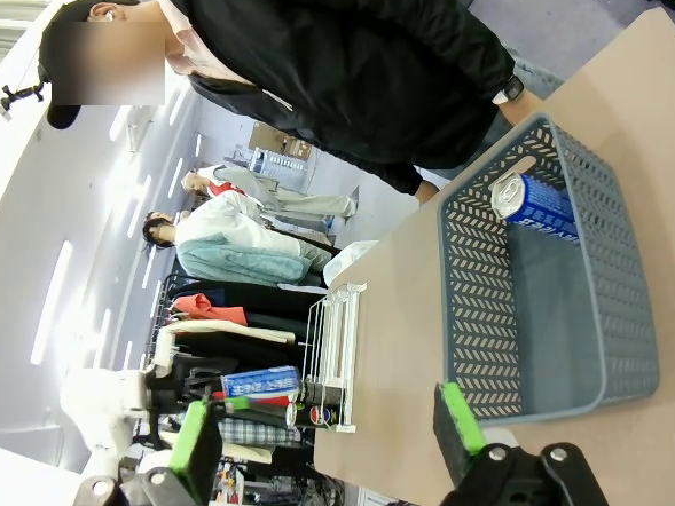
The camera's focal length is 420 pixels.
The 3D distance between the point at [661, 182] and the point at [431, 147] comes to 460 millimeters.
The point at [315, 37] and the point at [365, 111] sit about 154 millimeters from each other.
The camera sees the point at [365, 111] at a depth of 680 millimeters.
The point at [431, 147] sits 760 millimeters from the camera.
